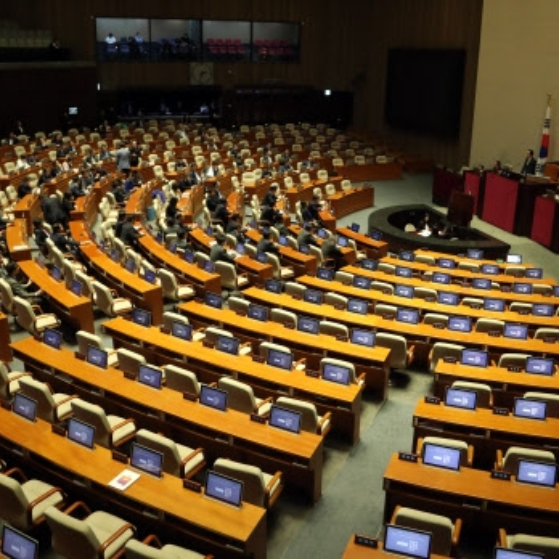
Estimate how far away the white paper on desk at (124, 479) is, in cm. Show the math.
Edges: (114, 489), (135, 471)
Physical size ~ 22.3 cm
Apparent size = sqrt((135 - 114)**2 + (489 - 471)**2) = 28 px
Focal length ~ 690 px
Depth = focal length * physical size / apparent size = 690 * 22.3 / 28 = 549.5 cm
